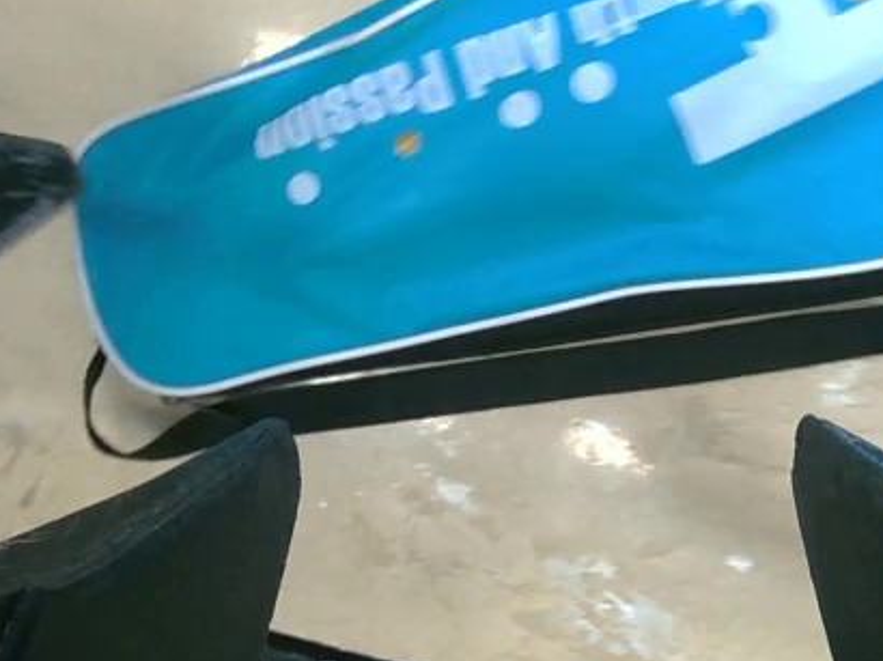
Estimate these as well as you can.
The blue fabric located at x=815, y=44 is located 18 cm from the end effector's fingertips.
